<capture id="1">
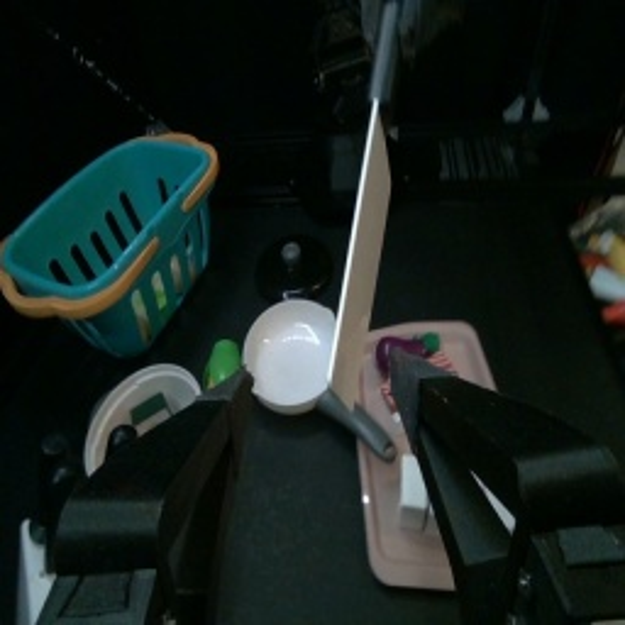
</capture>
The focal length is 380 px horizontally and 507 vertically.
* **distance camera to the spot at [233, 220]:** 680 millimeters
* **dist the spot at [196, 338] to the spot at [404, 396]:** 434 millimeters
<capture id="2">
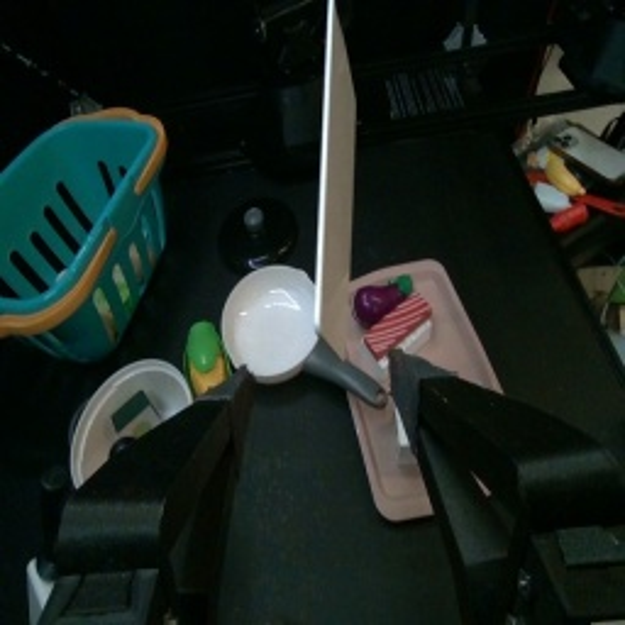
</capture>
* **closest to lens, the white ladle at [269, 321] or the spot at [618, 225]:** the white ladle at [269, 321]
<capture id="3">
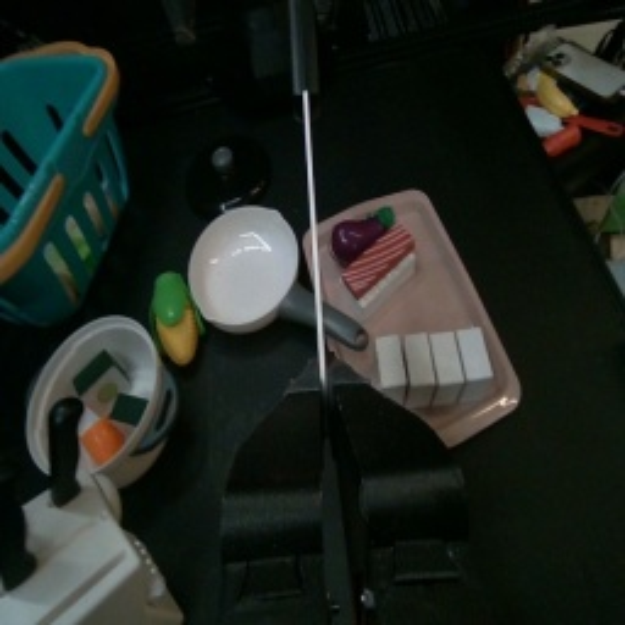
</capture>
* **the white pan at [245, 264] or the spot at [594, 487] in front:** the spot at [594, 487]
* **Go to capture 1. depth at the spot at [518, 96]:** 764 millimeters
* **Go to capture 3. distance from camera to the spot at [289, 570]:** 69 millimeters
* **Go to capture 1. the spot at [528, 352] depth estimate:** 459 millimeters
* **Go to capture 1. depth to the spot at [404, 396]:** 132 millimeters
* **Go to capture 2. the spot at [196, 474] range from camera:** 88 millimeters
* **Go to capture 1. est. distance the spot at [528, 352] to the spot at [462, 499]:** 415 millimeters
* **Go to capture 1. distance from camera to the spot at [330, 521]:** 367 millimeters
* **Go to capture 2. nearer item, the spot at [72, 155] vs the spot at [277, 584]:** the spot at [277, 584]
